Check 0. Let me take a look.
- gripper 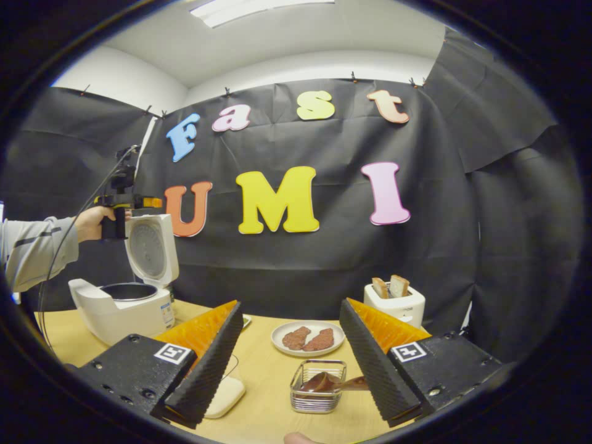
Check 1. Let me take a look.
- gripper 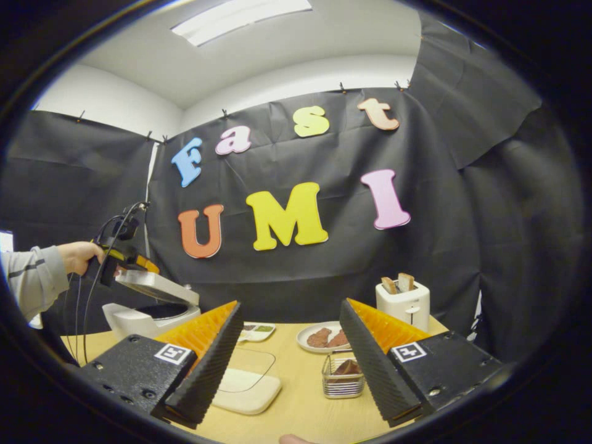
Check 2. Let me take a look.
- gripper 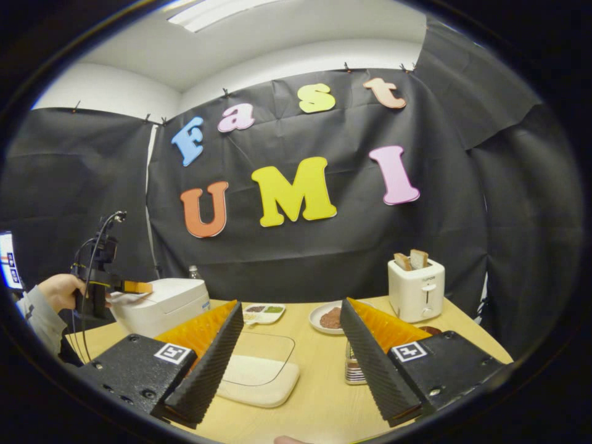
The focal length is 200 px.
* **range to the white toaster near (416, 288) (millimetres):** 391
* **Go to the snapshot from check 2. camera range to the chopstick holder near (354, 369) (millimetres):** 229
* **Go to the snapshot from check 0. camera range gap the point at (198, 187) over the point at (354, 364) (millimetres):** 588
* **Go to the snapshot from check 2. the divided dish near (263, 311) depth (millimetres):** 632
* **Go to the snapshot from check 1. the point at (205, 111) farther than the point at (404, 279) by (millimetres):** 1091
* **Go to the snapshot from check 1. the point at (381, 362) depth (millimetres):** 63
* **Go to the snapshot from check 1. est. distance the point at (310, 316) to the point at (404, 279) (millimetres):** 494
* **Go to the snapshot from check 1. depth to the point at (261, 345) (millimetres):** 506
